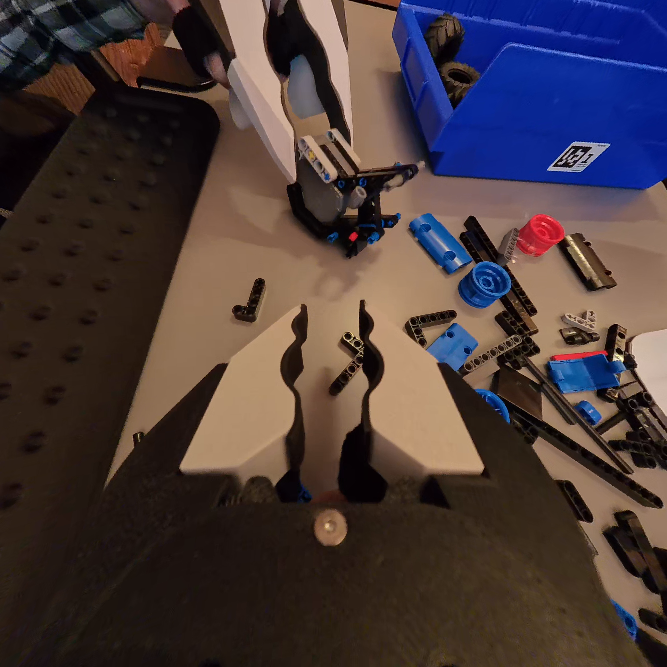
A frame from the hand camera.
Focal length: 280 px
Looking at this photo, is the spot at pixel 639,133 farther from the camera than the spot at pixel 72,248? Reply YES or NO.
YES.
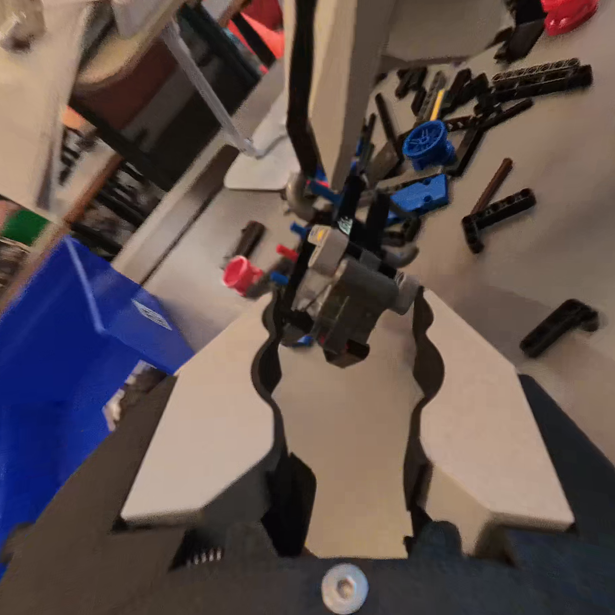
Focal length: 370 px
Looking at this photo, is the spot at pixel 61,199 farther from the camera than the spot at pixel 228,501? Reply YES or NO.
YES.
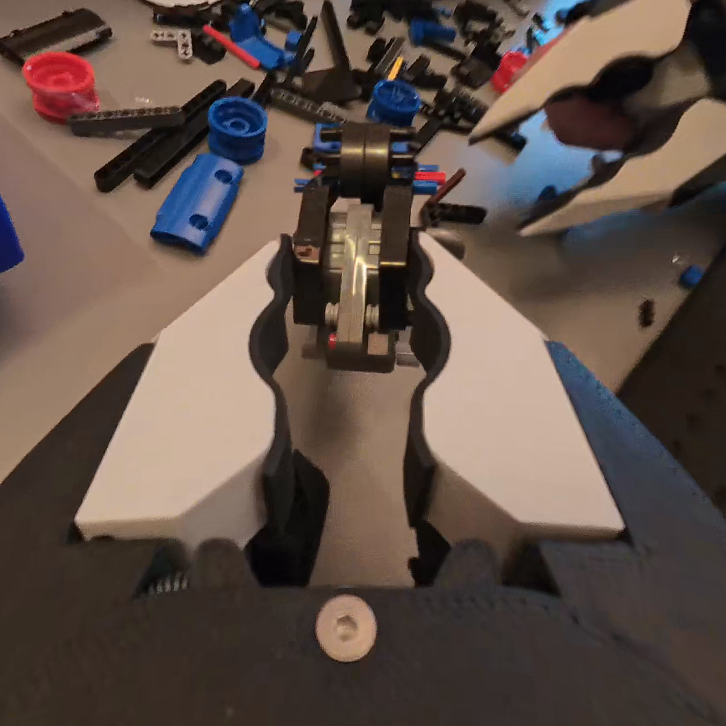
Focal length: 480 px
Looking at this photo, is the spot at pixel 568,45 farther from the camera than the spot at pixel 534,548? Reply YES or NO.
YES.
